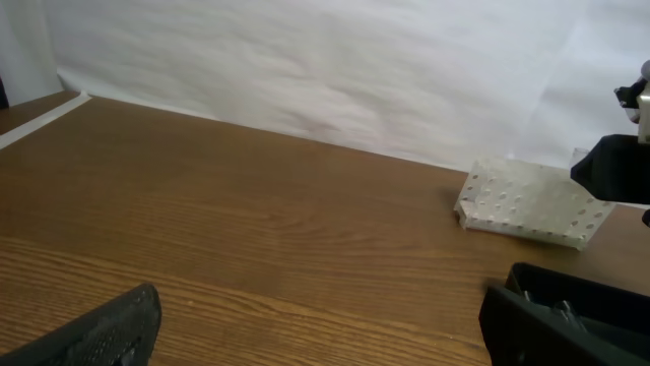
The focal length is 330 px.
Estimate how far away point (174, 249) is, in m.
0.34
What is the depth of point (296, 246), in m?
0.37
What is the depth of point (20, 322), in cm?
25.0
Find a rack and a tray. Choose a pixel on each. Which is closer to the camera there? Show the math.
Rack: at (533, 200), depth: about 43.9 cm
Tray: at (584, 300), depth: about 33.7 cm
Compare the depths: 33.7 < 43.9
Answer: tray
